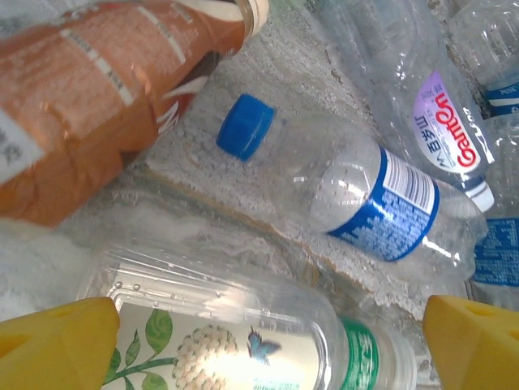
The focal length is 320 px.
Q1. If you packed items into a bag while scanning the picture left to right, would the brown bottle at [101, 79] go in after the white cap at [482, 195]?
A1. No

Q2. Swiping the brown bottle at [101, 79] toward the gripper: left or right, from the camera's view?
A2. Right

